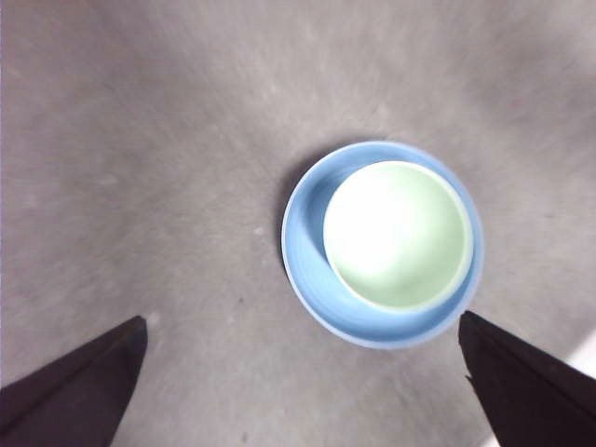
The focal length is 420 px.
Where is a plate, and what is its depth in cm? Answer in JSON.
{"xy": [307, 242], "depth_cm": 41.8}
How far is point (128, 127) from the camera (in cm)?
41.4
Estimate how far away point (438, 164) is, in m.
0.437
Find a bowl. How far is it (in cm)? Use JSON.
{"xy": [399, 236], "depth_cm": 43.6}
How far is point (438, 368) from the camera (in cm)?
42.5
